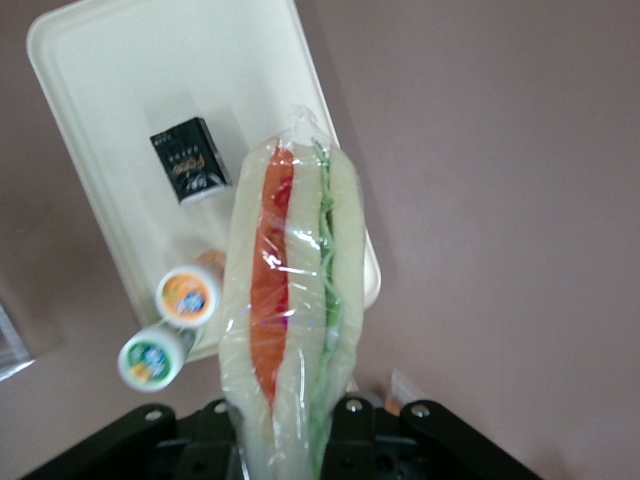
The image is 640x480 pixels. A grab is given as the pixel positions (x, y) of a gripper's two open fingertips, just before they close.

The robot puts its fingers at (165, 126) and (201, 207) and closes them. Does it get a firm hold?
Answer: Yes

